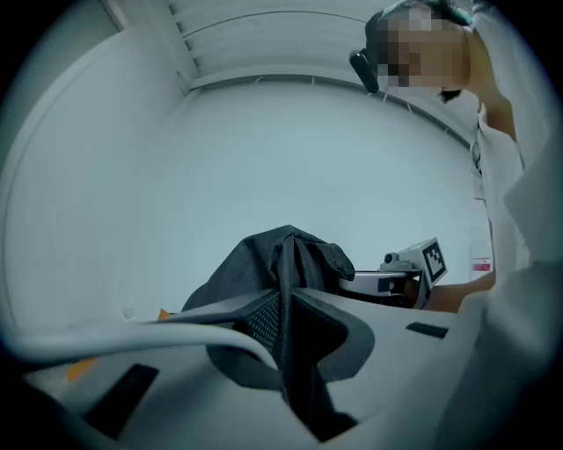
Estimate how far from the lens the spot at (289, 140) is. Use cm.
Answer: Roughly 80.5 cm from the viewpoint.
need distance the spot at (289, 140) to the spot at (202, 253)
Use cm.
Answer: About 88.8 cm.
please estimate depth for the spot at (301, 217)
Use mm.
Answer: Close to 685 mm.
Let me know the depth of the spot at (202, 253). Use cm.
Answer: Somewhere near 65.3 cm.
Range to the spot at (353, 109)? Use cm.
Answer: The depth is 90.7 cm.
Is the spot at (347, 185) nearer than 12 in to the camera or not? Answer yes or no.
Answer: no
